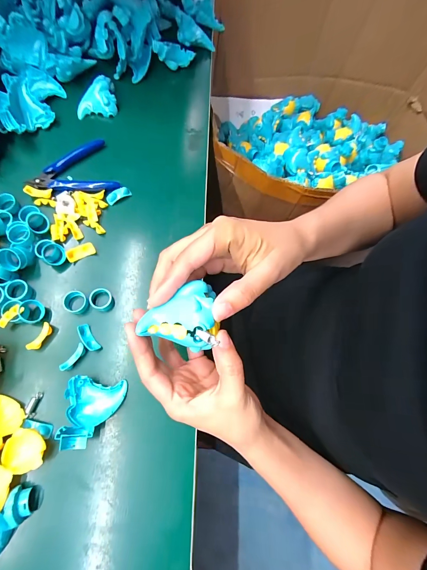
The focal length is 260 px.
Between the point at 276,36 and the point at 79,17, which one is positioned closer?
the point at 79,17

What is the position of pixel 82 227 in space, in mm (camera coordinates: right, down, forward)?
(-174, -70, 329)

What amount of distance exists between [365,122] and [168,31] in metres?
0.649

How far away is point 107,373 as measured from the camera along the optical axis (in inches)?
10.48

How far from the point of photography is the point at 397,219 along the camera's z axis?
0.322 meters

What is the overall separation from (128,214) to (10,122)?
0.629 ft

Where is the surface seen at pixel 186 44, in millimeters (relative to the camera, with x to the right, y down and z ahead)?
(-50, -374, 453)

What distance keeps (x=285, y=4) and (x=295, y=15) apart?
0.124 ft

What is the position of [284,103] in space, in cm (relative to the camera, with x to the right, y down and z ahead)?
(18.9, -49.7, 81.0)

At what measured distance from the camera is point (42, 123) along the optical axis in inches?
14.64

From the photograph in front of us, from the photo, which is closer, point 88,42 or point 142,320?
point 142,320

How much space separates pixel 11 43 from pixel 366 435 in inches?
24.50

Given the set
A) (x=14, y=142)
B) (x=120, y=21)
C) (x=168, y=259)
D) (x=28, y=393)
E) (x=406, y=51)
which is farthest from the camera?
(x=406, y=51)

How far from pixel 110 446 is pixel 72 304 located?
0.166 meters

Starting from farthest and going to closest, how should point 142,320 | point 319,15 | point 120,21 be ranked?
point 319,15
point 120,21
point 142,320

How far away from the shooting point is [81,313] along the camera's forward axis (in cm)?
29.0

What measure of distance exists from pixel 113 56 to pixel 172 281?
0.434 m

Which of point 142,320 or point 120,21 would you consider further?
point 120,21

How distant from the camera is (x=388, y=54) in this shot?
77.4 cm

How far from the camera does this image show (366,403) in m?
0.224

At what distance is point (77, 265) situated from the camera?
312mm

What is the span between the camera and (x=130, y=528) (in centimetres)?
21.4

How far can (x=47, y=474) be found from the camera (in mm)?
225
